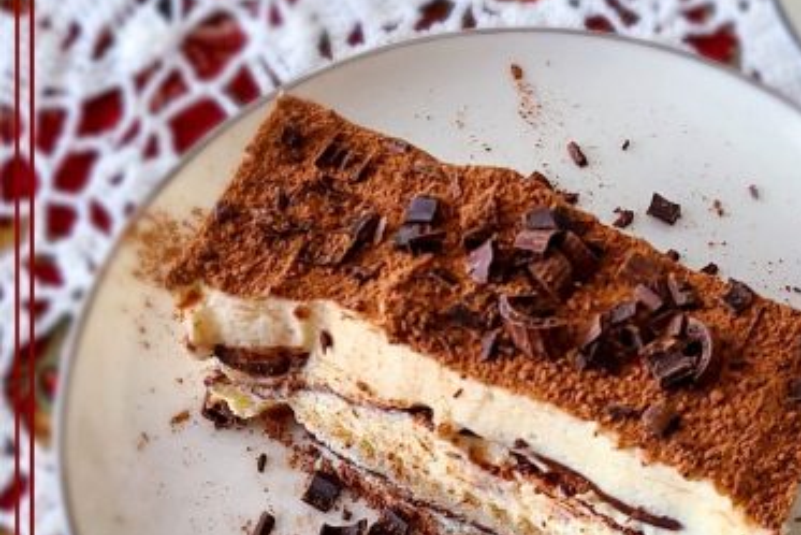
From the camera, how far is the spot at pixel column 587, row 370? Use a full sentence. Seen from the camera, the spot at pixel column 587, row 370 lies at a depth of 51.1 centimetres.
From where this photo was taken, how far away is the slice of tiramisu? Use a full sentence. The range from the camera to the slice of tiramisu is 52.0 centimetres.
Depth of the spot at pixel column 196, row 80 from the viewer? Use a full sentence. The spot at pixel column 196, row 80 lies at roughly 72.3 centimetres from the camera.
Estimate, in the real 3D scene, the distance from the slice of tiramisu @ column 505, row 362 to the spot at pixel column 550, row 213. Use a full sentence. The distance from the slice of tiramisu @ column 505, row 362 to the spot at pixel column 550, row 213 is 3.9 centimetres.
